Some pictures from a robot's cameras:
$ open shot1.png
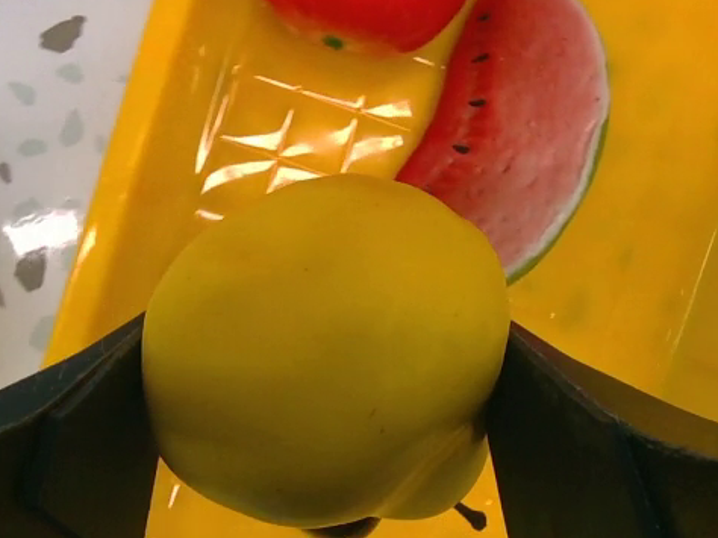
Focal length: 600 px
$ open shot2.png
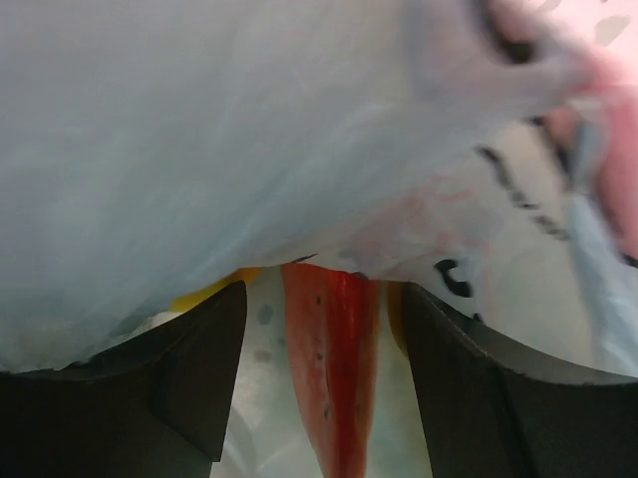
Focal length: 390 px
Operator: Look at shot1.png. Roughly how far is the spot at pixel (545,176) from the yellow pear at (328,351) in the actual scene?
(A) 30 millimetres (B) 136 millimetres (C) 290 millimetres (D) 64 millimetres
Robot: (B) 136 millimetres
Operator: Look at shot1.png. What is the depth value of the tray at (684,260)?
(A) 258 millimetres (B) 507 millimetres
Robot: (A) 258 millimetres
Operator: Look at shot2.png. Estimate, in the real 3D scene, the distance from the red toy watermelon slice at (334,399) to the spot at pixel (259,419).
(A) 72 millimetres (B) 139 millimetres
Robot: (A) 72 millimetres
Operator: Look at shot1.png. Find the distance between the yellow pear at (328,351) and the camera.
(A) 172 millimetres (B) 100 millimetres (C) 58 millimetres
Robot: (B) 100 millimetres
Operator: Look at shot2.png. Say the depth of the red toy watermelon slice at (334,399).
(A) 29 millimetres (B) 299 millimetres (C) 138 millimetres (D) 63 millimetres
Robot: (C) 138 millimetres
